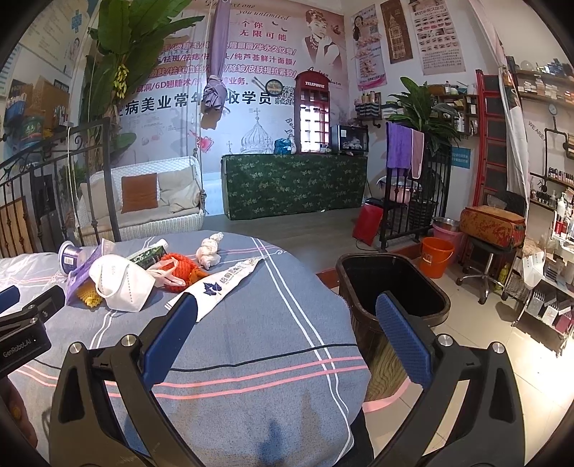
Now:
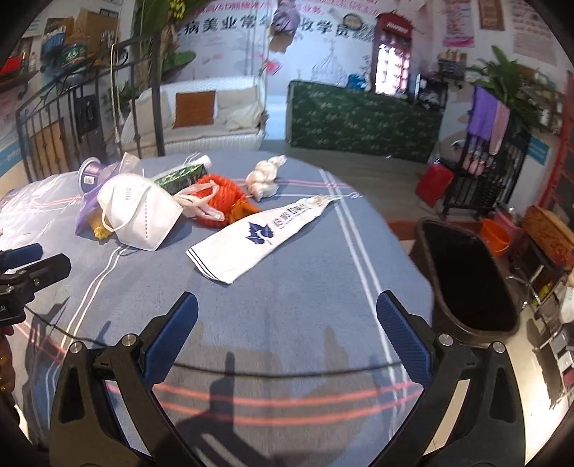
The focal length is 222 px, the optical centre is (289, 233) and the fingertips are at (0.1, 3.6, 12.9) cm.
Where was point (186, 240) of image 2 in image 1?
[160, 301]
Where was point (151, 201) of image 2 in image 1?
[131, 275]
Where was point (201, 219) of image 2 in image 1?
[168, 286]
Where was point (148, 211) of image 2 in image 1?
[130, 282]
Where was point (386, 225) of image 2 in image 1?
[305, 268]
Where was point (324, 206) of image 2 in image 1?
[255, 264]
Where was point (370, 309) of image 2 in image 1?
[294, 320]
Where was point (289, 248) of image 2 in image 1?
[234, 296]
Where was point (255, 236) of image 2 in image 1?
[209, 291]
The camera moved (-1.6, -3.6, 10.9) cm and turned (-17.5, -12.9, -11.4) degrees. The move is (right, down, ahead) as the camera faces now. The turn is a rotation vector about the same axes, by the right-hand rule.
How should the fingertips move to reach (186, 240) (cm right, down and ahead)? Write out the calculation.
Same point in image 1: (160, 301)
Lens distortion: too large to triangulate
Depth ≈ 25.3 cm
Right of the camera ≈ -12.8 cm
Down from the camera ≈ 0.8 cm
From the fingertips = (right, down, depth) - fingertips = (-12.8, 0.8, 25.3) - (0.1, 3.6, 12.9) = (-12.9, -2.8, 12.4) cm
Between the fingers? no
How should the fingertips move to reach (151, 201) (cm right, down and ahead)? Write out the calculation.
Same point in image 1: (131, 275)
Lens distortion: too large to triangulate
Depth ≈ 23.2 cm
Right of the camera ≈ -16.9 cm
Down from the camera ≈ -4.0 cm
From the fingertips = (right, down, depth) - fingertips = (-16.9, -4.0, 23.2) - (0.1, 3.6, 12.9) = (-17.0, -7.6, 10.3) cm
Between the fingers? no
